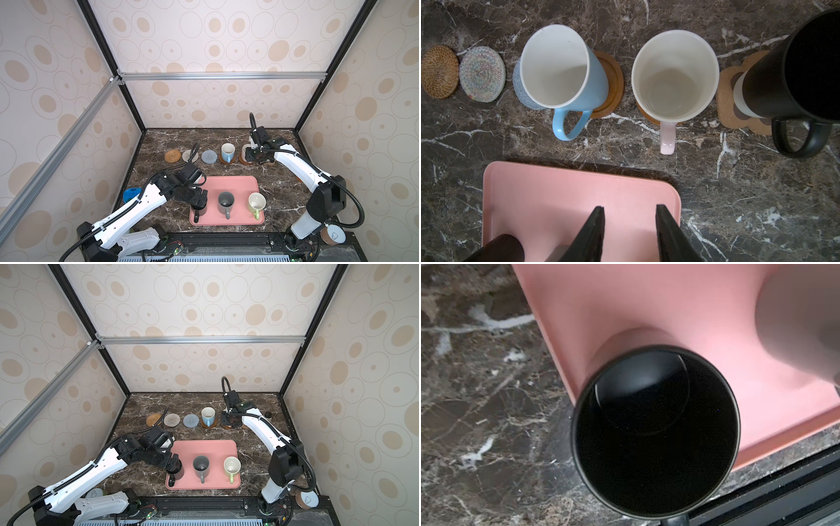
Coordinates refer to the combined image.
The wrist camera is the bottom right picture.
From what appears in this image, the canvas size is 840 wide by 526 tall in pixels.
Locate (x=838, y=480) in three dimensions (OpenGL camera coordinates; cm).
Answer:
(19.4, -7.5, -28.0)

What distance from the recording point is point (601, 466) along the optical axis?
18.3 cm

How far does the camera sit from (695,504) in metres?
0.17

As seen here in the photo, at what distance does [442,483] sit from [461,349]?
91 mm

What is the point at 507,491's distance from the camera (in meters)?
0.27

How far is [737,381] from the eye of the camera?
0.823 ft

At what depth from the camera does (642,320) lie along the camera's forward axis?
238 mm

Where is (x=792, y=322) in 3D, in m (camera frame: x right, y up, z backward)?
(0.099, 0.041, -0.185)

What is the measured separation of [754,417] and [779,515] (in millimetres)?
95

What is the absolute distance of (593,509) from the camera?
276mm

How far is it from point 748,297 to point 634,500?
16.0 cm

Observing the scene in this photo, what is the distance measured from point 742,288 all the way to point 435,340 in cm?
20.9

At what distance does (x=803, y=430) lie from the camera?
0.26 meters

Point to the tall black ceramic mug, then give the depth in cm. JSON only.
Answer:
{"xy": [656, 435], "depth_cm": 25.3}

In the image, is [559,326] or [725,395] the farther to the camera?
[559,326]

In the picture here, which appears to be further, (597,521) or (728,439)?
(597,521)

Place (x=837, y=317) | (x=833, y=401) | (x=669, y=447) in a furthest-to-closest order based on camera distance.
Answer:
(x=833, y=401), (x=669, y=447), (x=837, y=317)

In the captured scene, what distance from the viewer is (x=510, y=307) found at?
0.773ft
